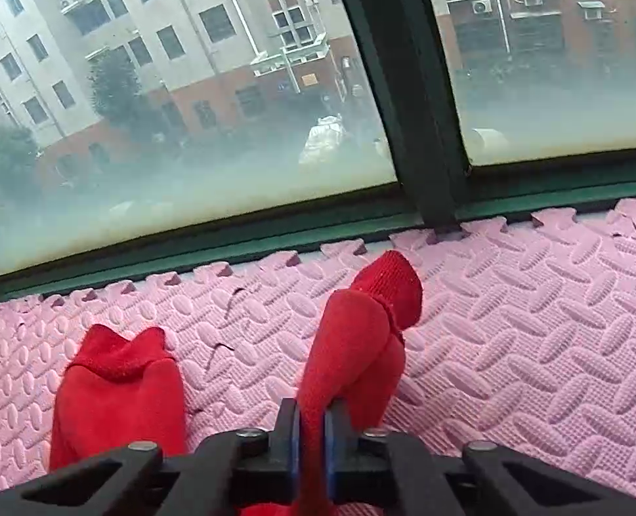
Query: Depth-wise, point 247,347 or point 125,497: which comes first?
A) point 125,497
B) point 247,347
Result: A
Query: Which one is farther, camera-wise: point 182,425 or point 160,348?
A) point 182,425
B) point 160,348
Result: B
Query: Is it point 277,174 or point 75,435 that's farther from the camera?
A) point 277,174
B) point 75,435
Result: A
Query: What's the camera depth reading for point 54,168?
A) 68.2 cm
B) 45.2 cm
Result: B
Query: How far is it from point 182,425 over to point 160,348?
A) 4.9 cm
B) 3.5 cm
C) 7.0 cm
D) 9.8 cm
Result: C
